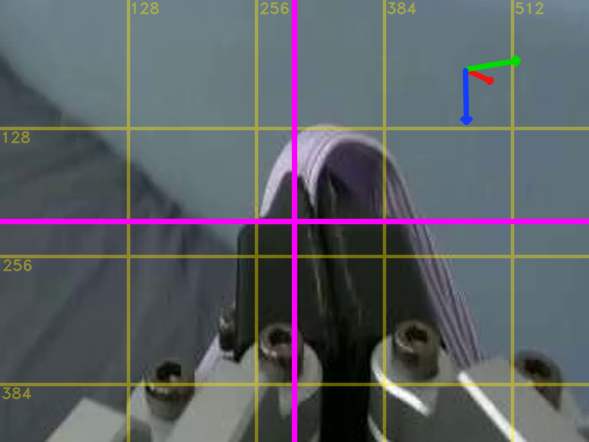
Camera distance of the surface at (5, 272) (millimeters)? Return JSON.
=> {"result_mm": 727}
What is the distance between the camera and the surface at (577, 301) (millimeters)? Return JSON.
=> {"result_mm": 506}
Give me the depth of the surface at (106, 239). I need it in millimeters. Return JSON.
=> {"result_mm": 798}
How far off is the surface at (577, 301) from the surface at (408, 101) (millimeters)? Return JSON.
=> {"result_mm": 202}
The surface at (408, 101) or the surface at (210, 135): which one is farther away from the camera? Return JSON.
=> {"result": "surface at (210, 135)"}
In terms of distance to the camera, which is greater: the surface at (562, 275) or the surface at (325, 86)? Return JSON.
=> {"result": "surface at (325, 86)"}
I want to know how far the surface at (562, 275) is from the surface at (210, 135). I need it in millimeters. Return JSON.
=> {"result_mm": 468}
